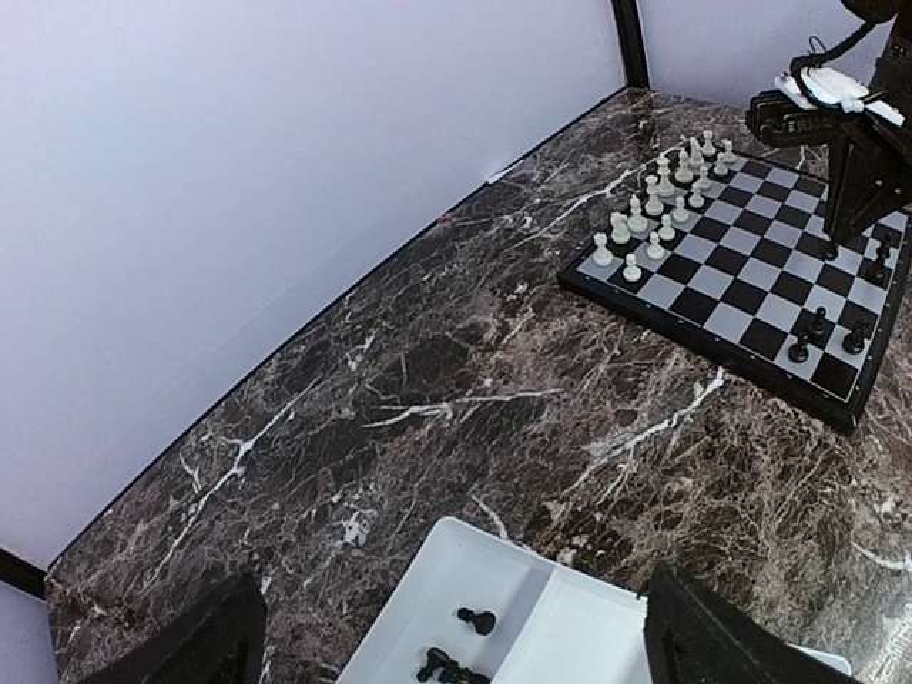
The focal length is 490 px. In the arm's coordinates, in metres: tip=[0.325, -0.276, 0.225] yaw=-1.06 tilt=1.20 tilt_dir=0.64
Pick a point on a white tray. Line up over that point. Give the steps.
White tray: pixel (567, 627)
Going straight down, the gripper lands at: (565, 670)
Offset right in the picture ≈ 0.003 m
Offset up in the picture ≈ 0.027 m
Picture right, in the arm's axes = (cos(yaw), sin(yaw)) = (cos(-1.06), sin(-1.06)) = (0.489, -0.872)
Picture up, in the arm's axes = (-sin(yaw), cos(yaw)) = (0.872, 0.489)
Move = offset right × picture right + offset up × picture up = 0.003 × (0.489, -0.872) + 0.027 × (0.872, 0.489) = (0.025, 0.011) m
Target = tip + move = (0.325, -0.276) + (0.025, 0.011) = (0.350, -0.265) m
Distance to move = √(0.025² + 0.011²) = 0.027 m
Lined up before the move (within 0.02 m)? 0.027 ≥ 0.02, so no
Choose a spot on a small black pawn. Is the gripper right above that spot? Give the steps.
Small black pawn: pixel (482, 620)
Going straight down, the gripper lands at: (565, 670)
Offset right in the picture ≈ -0.047 m
Offset up in the picture ≈ 0.037 m
Picture right, in the arm's axes = (cos(yaw), sin(yaw)) = (cos(-1.06), sin(-1.06)) = (0.489, -0.872)
Picture up, in the arm's axes = (-sin(yaw), cos(yaw)) = (0.872, 0.489)
Move = offset right × picture right + offset up × picture up = -0.047 × (0.489, -0.872) + 0.037 × (0.872, 0.489) = (0.009, 0.059) m
Target = tip + move = (0.325, -0.276) + (0.009, 0.059) = (0.334, -0.217) m
Distance to move = √(0.009² + 0.059²) = 0.060 m
Lined up (within 0.02 m)? 0.060 ≥ 0.02, so no
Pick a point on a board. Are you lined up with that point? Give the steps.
Board: pixel (743, 278)
Going straight down, the gripper lands at: (565, 670)
Offset right in the picture ≈ 0.195 m
Offset up in the picture ≈ 0.258 m
Picture right, in the arm's axes = (cos(yaw), sin(yaw)) = (cos(-1.06), sin(-1.06)) = (0.489, -0.872)
Picture up, in the arm's axes = (-sin(yaw), cos(yaw)) = (0.872, 0.489)
Move = offset right × picture right + offset up × picture up = 0.195 × (0.489, -0.872) + 0.258 × (0.872, 0.489) = (0.320, -0.044) m
Target = tip + move = (0.325, -0.276) + (0.320, -0.044) = (0.645, -0.320) m
Distance to move = √(0.320² + (-0.044)²) = 0.323 m
Lined up (within 0.02 m)? 0.323 ≥ 0.02, so no
